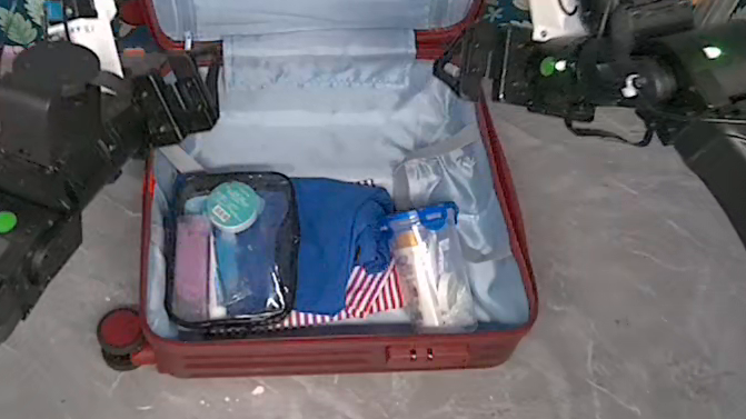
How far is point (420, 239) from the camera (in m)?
0.898
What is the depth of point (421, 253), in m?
0.901
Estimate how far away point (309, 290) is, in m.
0.912
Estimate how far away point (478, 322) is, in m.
0.911
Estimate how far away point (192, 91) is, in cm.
63.4
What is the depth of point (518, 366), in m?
0.922
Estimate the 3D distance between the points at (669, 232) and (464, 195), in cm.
27.2
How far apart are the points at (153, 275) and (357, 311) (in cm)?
23.2
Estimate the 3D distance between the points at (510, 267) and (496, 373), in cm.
12.4
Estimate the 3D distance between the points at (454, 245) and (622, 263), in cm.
25.0
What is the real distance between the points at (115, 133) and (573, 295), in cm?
63.6
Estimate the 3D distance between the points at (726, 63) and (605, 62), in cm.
9.3
